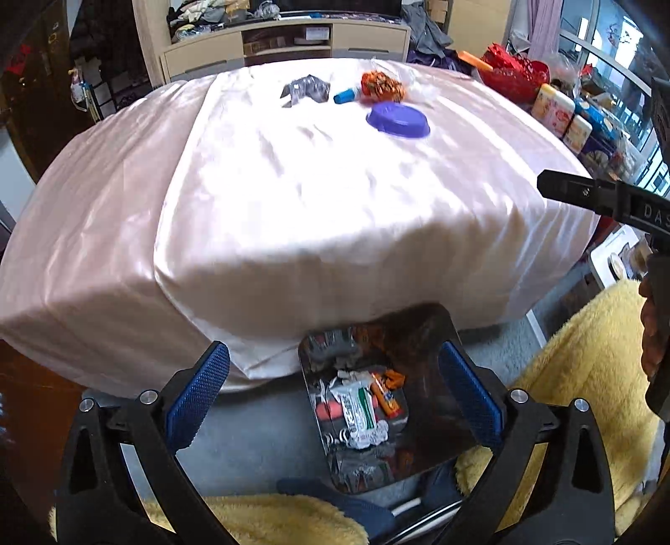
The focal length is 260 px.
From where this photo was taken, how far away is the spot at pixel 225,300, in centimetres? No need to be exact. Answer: 18
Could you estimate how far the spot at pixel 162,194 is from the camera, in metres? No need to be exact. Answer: 0.18
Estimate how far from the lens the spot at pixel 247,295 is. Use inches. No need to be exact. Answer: 7
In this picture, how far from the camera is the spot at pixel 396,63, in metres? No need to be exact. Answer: 0.46
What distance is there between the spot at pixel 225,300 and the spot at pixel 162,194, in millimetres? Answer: 112
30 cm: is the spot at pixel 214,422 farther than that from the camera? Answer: Yes
